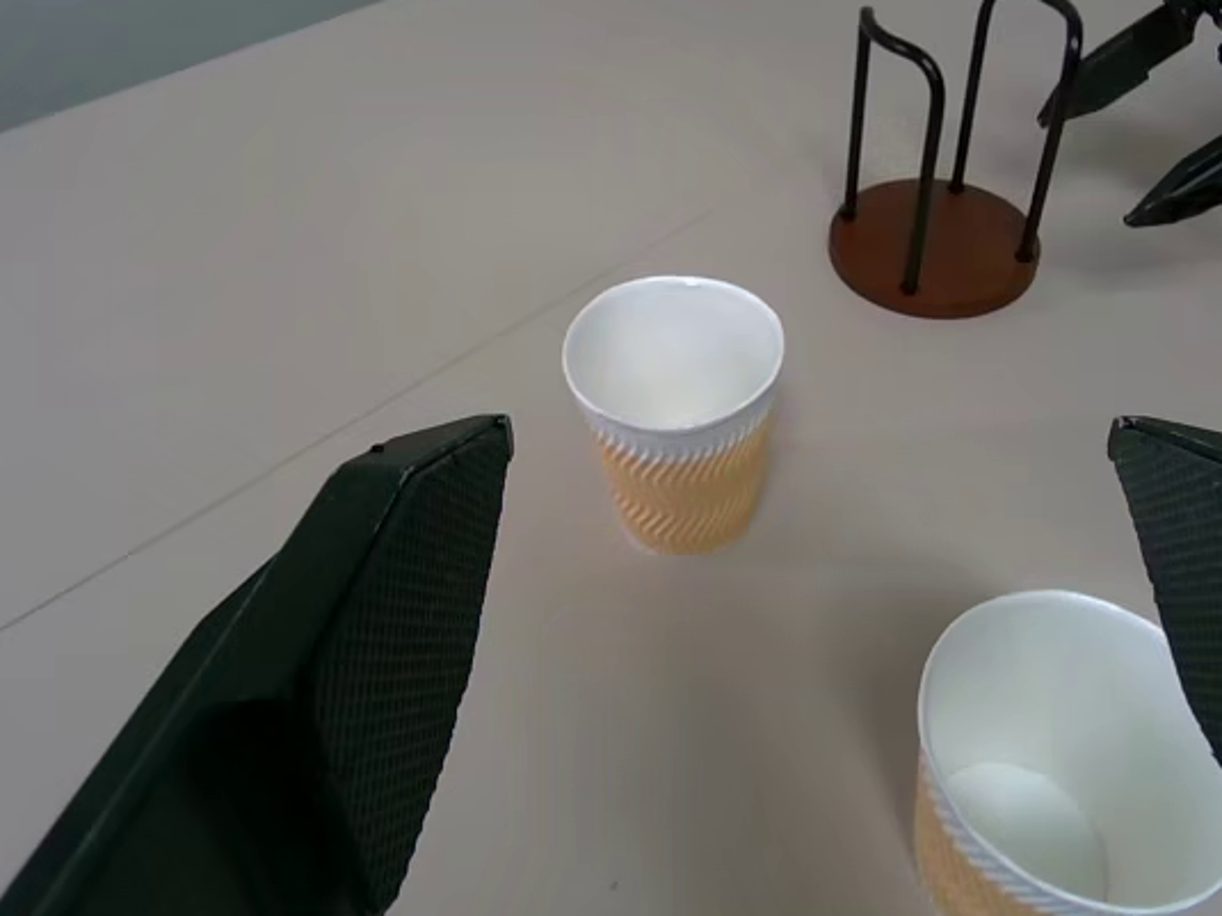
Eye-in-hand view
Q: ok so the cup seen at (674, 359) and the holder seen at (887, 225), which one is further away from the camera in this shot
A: That would be the holder.
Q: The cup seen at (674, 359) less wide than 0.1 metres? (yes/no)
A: yes
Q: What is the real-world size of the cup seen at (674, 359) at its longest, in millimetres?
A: 96 millimetres, roughly.
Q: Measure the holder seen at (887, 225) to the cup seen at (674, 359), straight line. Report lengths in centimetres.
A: 19 centimetres
